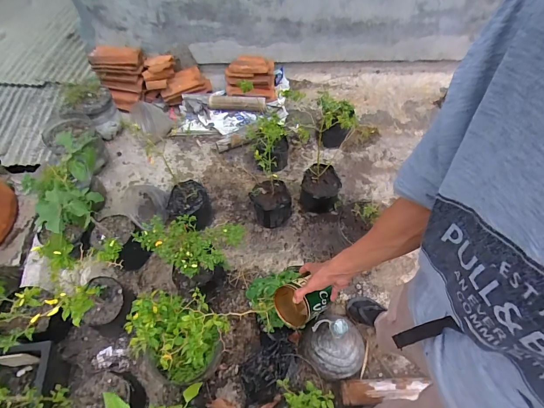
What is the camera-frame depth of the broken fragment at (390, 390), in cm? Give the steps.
Edges: (340, 388), (429, 384)
True size parallel to the image plane ≈ 31.6 cm
Size in pixels = sqrt((429 - 340)^2 + (388 - 384)^2) = 89 px
Focal length ≈ 310 px
Distance = focal length * true size / size in pixels = 310 * 31.6 / 89 = 110.1 cm
